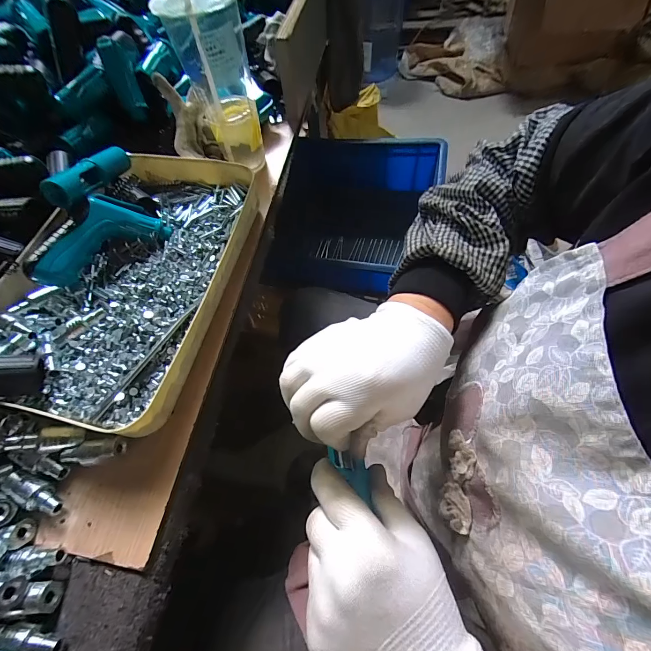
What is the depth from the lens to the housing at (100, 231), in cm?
35.3
